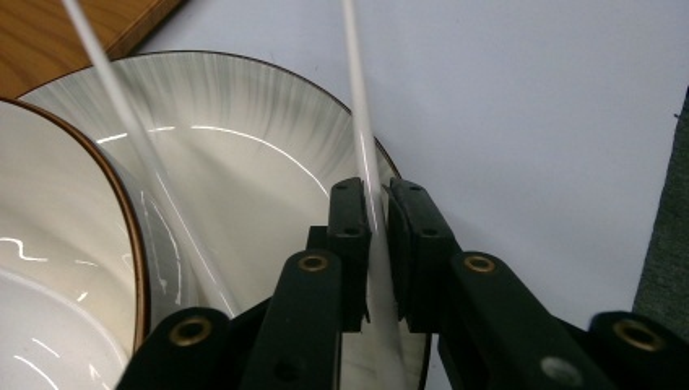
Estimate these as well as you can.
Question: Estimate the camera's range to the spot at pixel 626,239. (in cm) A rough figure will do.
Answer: 14cm

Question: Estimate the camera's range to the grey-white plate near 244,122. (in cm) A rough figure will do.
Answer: 14cm

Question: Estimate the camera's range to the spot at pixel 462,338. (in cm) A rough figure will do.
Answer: 7cm

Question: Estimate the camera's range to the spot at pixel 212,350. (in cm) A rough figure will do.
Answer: 5cm

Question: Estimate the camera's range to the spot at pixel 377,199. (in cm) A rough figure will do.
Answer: 10cm

